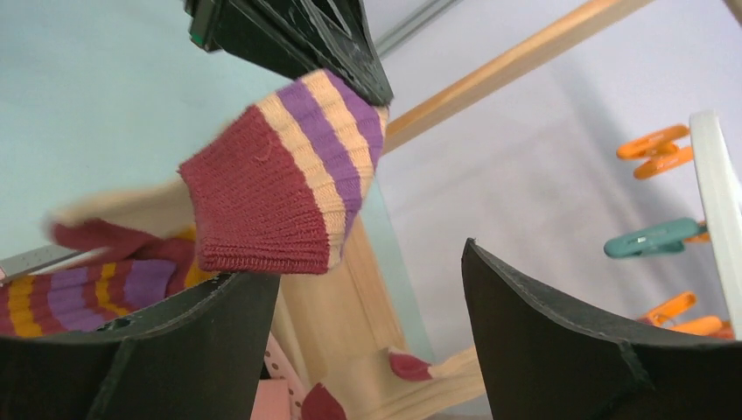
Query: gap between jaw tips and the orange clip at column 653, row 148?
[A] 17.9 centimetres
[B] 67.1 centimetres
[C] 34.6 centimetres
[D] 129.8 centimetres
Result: [C] 34.6 centimetres
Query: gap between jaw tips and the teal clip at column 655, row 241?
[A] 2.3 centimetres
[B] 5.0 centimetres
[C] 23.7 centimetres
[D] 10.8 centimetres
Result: [C] 23.7 centimetres
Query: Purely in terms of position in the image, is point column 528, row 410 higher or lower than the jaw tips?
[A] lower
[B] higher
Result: [A] lower
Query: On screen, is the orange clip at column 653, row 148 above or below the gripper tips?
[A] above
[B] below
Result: [A] above
